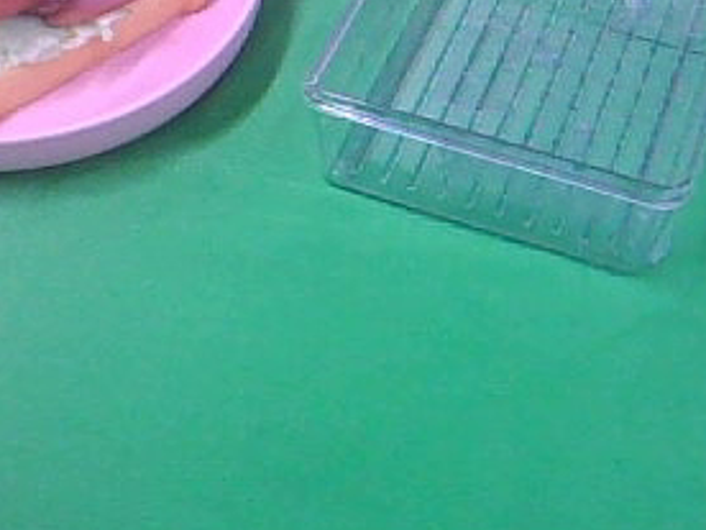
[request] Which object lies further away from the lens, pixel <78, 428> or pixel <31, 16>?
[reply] pixel <31, 16>
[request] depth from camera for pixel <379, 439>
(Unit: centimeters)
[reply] 40.4
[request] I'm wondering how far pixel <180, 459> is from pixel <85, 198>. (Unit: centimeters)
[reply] 11.4
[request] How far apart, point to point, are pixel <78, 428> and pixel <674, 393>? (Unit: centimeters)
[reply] 19.3
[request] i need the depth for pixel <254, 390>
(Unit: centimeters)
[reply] 41.4
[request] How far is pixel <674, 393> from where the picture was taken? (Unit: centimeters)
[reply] 41.8
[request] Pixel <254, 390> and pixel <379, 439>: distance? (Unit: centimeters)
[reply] 4.4
